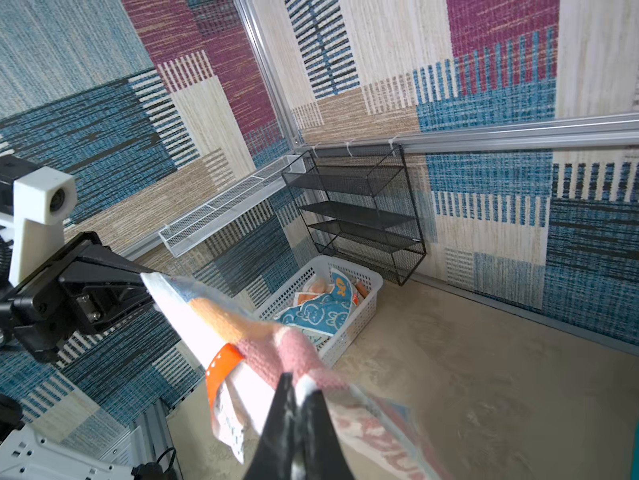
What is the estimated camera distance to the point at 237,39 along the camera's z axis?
2.377 feet

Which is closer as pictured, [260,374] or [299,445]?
[299,445]

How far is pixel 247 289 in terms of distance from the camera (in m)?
0.89

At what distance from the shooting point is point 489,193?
0.57 m

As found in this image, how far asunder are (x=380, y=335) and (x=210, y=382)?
0.61 m

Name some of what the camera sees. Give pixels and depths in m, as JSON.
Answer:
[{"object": "orange tag", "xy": [223, 363], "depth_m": 0.134}]

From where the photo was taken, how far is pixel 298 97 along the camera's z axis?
0.77 m

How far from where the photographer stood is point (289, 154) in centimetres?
87.9

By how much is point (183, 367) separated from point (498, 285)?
2.885 feet

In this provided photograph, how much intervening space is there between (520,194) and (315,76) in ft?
1.71

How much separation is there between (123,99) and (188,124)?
5.78 inches

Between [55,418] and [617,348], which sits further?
[55,418]

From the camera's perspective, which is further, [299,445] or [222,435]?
[222,435]

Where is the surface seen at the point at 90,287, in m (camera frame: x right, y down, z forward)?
(-0.194, 0.037, 0.213)

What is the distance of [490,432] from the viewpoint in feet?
1.57

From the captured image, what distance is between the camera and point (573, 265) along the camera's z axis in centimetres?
54.0

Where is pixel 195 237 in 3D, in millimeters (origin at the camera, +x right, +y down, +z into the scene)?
(-310, -5, 645)

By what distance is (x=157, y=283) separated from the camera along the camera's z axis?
20.6 centimetres
